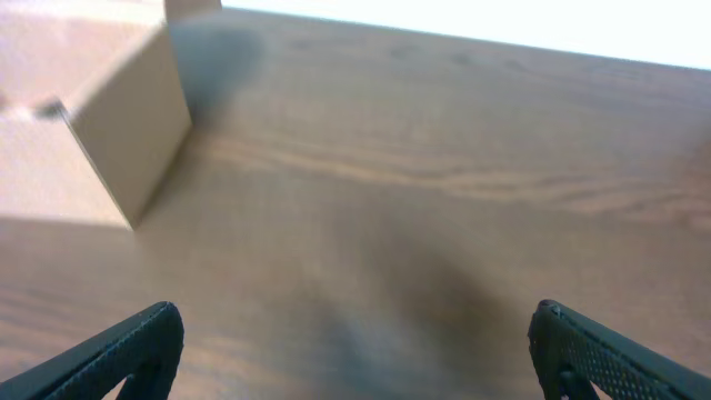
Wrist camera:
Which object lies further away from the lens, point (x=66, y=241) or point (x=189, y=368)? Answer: point (x=66, y=241)
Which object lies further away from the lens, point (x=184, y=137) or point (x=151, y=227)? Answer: point (x=184, y=137)
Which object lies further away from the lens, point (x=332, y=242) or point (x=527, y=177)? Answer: point (x=527, y=177)
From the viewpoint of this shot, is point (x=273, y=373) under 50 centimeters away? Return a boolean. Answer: true
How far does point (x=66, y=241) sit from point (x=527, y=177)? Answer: 38.6 centimeters
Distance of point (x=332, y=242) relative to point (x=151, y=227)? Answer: 13.6 centimeters
